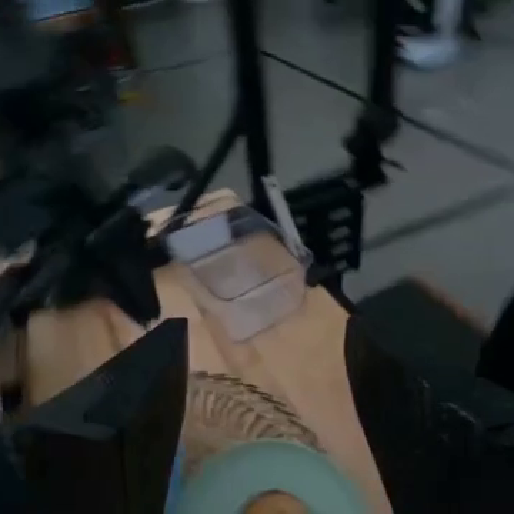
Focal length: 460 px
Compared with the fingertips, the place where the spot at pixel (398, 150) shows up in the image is higher.
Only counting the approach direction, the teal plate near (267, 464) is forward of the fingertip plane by 30.0 cm.
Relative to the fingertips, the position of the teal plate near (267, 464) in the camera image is lower.
